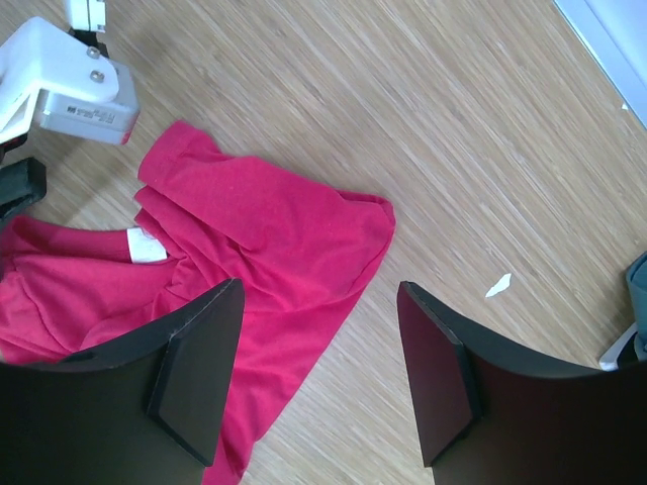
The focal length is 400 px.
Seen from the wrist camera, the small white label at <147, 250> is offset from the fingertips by 13 cm to the left.
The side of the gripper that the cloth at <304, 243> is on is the left.
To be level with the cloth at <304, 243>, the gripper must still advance 11 cm.
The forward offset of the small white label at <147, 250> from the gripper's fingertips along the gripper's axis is 10 cm.
